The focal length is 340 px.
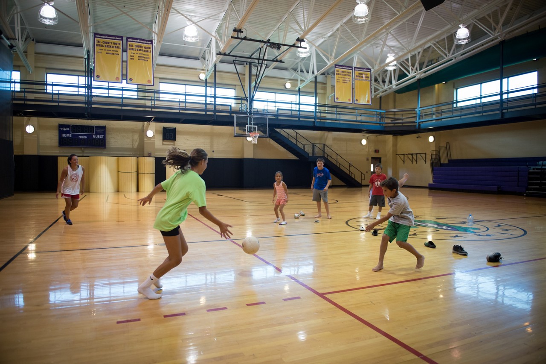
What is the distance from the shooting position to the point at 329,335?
9.35 ft

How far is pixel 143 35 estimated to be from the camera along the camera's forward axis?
1881cm

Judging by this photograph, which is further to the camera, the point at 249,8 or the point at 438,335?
the point at 249,8

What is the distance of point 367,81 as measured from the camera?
17.4 m

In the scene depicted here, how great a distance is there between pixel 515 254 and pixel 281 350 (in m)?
4.89

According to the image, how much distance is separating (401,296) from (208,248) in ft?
11.2

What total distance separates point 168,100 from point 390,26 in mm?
12273

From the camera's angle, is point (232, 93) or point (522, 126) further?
point (232, 93)

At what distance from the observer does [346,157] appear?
2603 centimetres

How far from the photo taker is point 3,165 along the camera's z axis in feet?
45.1

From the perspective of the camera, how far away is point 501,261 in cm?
519

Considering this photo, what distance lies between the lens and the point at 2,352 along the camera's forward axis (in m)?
2.52

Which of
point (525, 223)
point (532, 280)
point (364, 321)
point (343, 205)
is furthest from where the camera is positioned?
point (343, 205)

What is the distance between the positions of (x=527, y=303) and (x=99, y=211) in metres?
10.9

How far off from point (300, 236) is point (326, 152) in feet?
61.9

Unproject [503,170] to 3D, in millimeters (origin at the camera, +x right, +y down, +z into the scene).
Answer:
(12374, -608, 18406)

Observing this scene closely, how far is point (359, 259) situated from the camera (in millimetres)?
5297

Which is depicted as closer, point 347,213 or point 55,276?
point 55,276

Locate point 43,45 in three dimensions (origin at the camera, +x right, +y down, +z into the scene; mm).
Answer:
(-12621, -7502, 18844)

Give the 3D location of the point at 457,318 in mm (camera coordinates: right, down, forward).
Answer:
(1722, 1272, 3195)

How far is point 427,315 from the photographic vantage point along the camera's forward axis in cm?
326

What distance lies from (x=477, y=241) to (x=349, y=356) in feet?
17.6

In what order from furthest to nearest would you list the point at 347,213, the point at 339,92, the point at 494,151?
1. the point at 494,151
2. the point at 339,92
3. the point at 347,213
